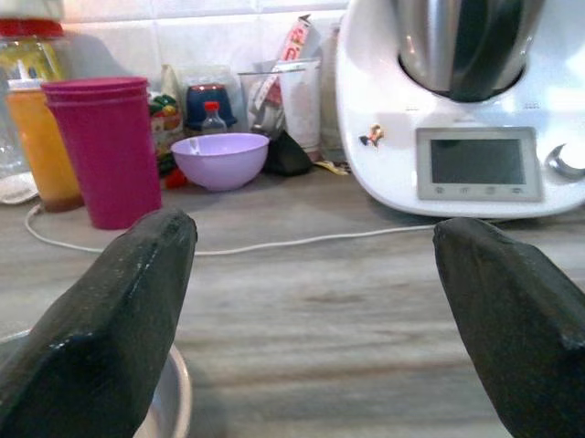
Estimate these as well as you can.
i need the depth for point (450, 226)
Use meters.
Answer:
0.096 m.
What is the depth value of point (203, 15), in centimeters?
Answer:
63.4 cm.
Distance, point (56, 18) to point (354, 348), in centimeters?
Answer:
70.5 cm.
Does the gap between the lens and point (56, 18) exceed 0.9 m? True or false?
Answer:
False.
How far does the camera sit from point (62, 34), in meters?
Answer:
0.626 m.
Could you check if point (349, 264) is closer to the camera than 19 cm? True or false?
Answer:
False.
